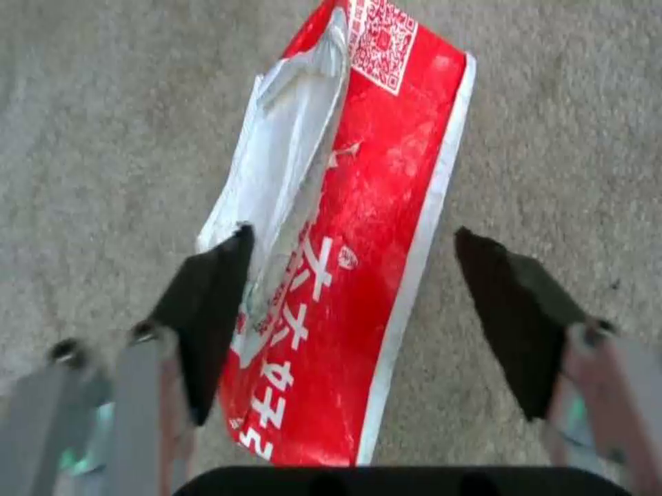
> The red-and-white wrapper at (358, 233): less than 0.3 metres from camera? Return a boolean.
True
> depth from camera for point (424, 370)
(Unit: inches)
6.2 inches.
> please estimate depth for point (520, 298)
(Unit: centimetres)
9.2 centimetres.
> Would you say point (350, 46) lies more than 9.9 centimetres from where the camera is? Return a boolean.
True
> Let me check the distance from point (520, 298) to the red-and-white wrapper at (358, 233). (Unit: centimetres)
7.1 centimetres.
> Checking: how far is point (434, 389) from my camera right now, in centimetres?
15.7 centimetres.
